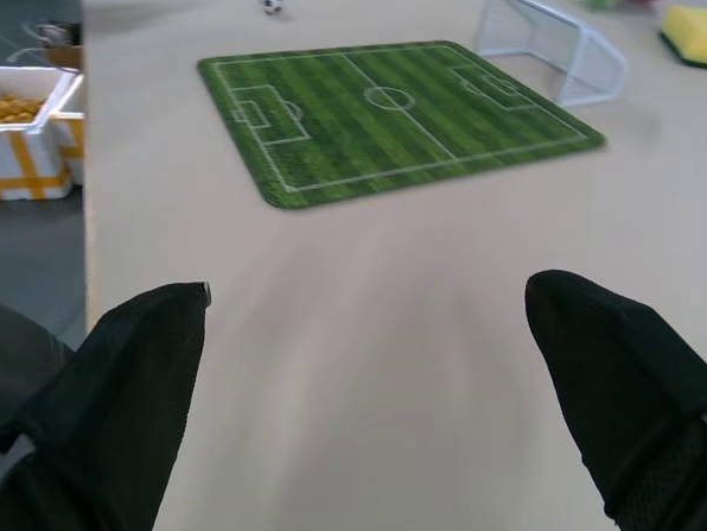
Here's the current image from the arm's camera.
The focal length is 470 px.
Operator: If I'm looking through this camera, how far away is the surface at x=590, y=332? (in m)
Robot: 0.08
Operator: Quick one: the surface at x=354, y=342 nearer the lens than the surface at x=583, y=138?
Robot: Yep
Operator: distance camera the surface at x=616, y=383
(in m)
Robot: 0.07
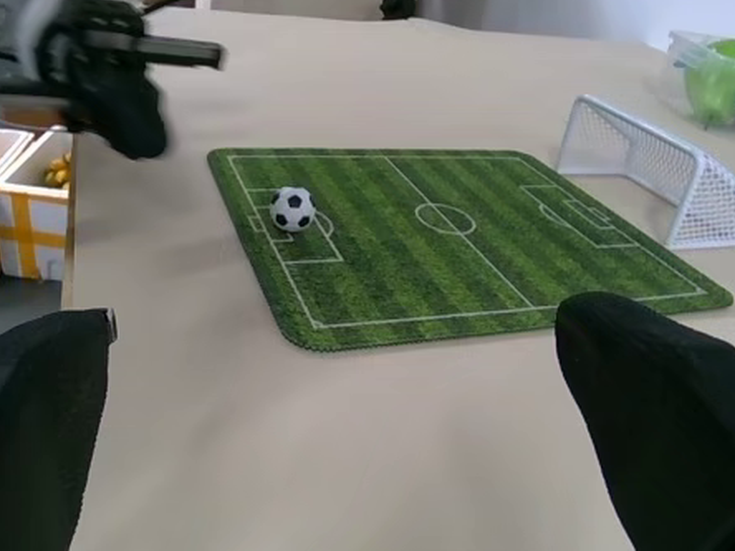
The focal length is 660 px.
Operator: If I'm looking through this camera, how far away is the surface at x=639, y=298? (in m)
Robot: 0.33
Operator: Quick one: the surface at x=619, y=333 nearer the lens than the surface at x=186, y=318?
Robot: Yep
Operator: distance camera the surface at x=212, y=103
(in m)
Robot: 0.48
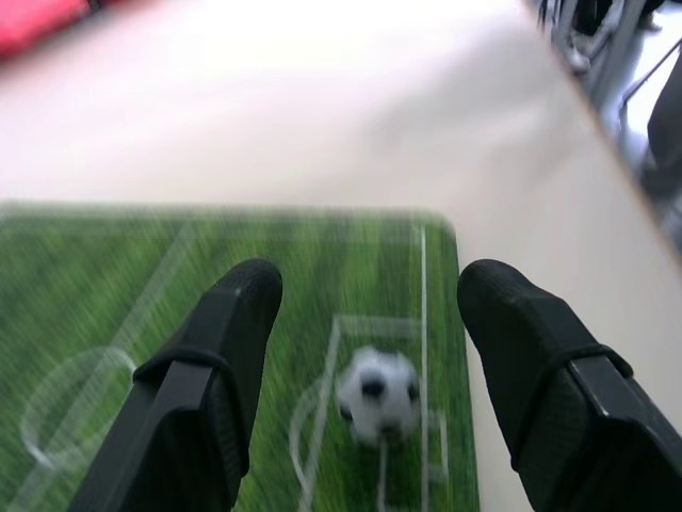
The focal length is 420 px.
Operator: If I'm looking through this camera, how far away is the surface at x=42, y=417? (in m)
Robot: 0.15
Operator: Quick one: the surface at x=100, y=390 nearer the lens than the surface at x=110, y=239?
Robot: Yep
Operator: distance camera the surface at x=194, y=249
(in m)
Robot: 0.21
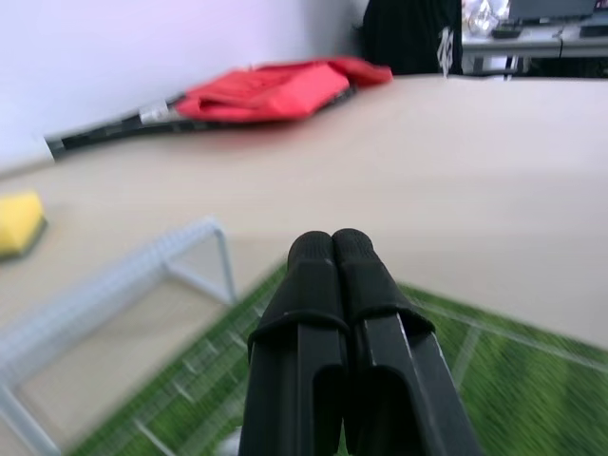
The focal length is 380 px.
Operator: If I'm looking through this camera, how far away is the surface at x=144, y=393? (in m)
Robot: 0.18
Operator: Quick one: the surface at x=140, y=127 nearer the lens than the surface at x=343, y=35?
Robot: Yep
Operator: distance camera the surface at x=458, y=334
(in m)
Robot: 0.19
